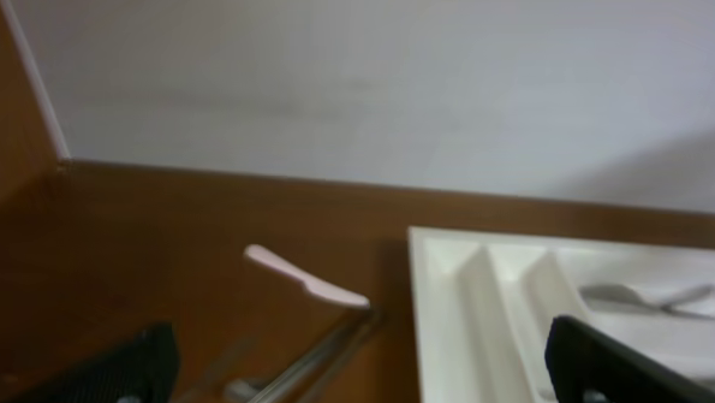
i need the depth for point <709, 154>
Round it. about 0.59 m
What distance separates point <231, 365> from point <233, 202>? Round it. about 0.29 m
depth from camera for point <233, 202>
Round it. about 0.61 m
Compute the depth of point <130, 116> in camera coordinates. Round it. about 0.64 m
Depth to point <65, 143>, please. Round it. about 0.68 m
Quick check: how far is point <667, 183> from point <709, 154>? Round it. about 0.07 m
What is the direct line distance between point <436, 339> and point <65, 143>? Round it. about 0.69 m
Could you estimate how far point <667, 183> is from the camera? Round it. about 0.63 m
